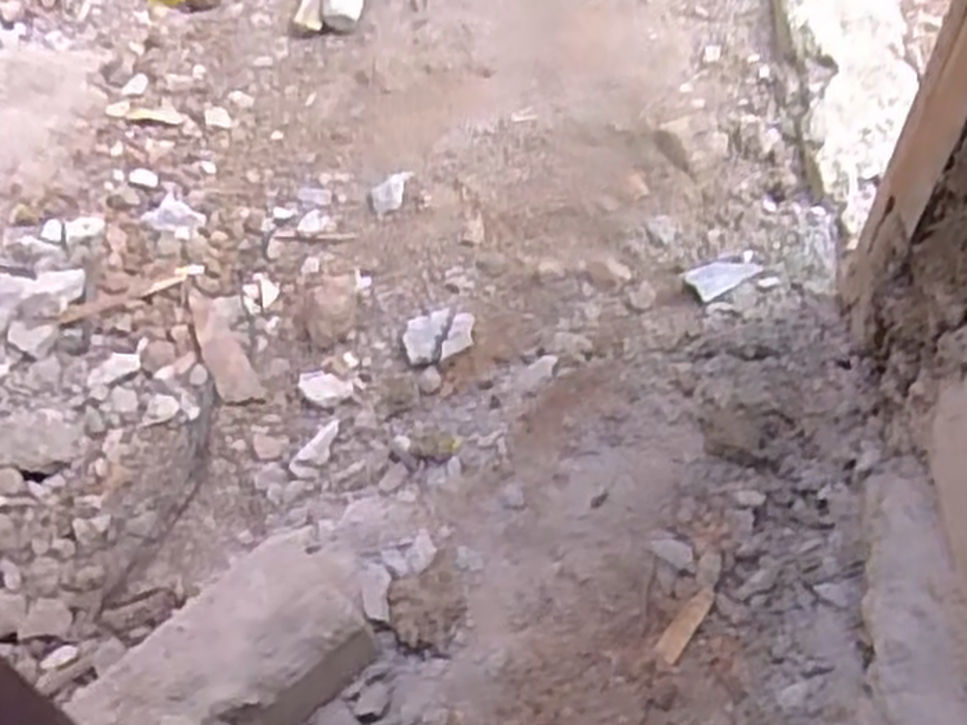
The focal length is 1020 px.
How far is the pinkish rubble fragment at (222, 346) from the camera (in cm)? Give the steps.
Edge pixels: (189, 288), (248, 402)
Actual span ≈ 11.5 cm
Apparent span = √((248 − 189)² + (402 − 288)²) = 128 px
Depth = focal length × actual span / apparent span = 1020 × 11.5 / 128 = 91.6 cm
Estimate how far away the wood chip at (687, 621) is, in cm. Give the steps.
Edge pixels: (708, 587), (661, 661)
Actual span ≈ 5.9 cm
Apparent span = √((708 − 661)² + (661 − 587)²) = 88 px
Depth = focal length × actual span / apparent span = 1020 × 5.9 / 88 = 68.4 cm
